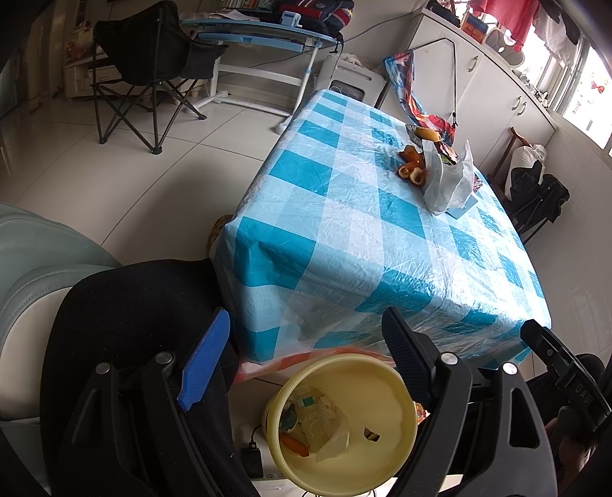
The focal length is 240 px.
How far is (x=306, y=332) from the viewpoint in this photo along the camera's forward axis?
243mm

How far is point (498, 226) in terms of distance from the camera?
328 mm

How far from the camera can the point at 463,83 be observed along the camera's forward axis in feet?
2.765

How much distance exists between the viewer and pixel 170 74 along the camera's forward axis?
625 millimetres

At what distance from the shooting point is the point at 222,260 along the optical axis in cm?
18.9

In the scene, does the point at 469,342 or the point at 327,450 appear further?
the point at 327,450

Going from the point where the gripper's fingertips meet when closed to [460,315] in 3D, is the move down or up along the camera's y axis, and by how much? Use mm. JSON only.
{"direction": "down", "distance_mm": 30}

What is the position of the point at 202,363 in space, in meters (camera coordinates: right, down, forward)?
(-0.040, 0.045, 0.078)

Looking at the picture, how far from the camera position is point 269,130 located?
3.773 feet

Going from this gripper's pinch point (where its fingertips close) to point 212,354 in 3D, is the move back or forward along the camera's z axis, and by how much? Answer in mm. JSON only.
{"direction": "back", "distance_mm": 40}

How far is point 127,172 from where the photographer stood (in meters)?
0.711

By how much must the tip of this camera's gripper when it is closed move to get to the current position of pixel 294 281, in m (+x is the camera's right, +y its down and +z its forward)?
(-0.007, -0.009, 0.054)

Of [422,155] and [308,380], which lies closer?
[422,155]

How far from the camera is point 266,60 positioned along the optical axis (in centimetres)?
114.3

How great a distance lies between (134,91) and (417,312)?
1850 millimetres

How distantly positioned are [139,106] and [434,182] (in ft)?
5.392

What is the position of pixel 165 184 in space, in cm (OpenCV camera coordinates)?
(-50.8, -23.6, 73.5)

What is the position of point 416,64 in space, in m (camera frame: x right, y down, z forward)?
(0.602, -0.984, 0.862)

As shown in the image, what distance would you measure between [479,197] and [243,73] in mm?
1444

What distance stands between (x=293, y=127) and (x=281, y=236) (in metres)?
0.191

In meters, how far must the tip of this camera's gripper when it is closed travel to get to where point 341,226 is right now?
0.084

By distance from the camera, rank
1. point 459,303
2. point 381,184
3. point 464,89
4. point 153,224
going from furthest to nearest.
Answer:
point 464,89 > point 153,224 > point 381,184 > point 459,303

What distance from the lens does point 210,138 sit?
0.973m

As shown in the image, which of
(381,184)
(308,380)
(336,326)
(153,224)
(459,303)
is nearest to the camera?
(459,303)

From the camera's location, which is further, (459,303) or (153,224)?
(153,224)

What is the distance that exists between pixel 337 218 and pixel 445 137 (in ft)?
4.436

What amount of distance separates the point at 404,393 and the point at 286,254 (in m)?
0.294
